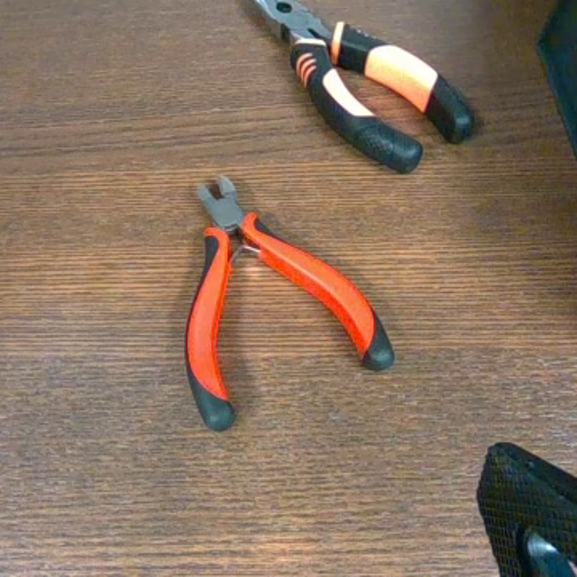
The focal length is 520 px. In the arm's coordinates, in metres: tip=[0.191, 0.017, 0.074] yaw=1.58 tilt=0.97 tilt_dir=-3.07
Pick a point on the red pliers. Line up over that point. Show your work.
Red pliers: at (306, 271)
Going straight down, the gripper lands at: (255, 521)
Offset right in the image ≈ 0.021 m
Offset up in the image ≈ 0.088 m
Image right, in the arm's axes = (cos(yaw), sin(yaw)) = (cos(1.58), sin(1.58)) = (-0.009, 1.000)
Image up, in the arm's axes = (-sin(yaw), cos(yaw)) = (-1.000, -0.009)
Move = offset right × image right + offset up × image up = 0.021 × (-0.009, 1.000) + 0.088 × (-1.000, -0.009) = (-0.088, 0.020) m
Target = tip + move = (0.191, 0.017) + (-0.088, 0.020) = (0.103, 0.037) m
Distance to move = √((-0.088)² + 0.020²) = 0.090 m
Lined up already (within 0.02 m)? 0.090 ≥ 0.02, so no
